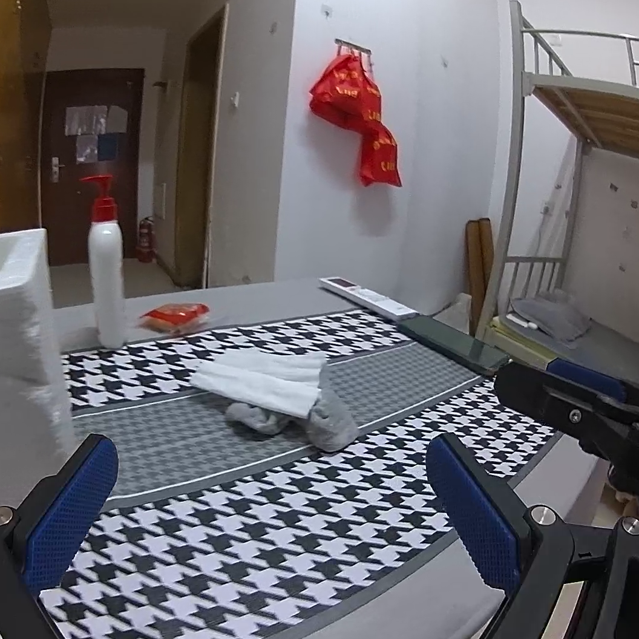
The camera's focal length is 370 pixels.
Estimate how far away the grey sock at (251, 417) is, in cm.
30.2
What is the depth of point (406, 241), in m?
1.838
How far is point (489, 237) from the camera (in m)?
2.084
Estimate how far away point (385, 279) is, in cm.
185.7
